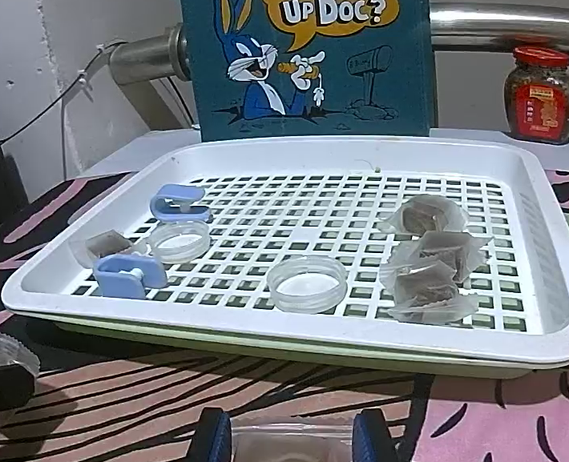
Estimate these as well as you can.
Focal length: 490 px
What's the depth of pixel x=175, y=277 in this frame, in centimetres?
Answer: Its depth is about 29.0cm.
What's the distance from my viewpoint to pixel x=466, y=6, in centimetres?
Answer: I'd estimate 51.7cm.
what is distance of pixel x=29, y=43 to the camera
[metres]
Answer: Depth: 0.536m.
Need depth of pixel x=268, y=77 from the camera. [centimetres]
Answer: Looks like 52.3cm.
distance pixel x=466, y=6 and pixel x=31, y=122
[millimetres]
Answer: It comes to 566mm.
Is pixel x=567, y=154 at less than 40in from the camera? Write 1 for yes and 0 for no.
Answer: 1
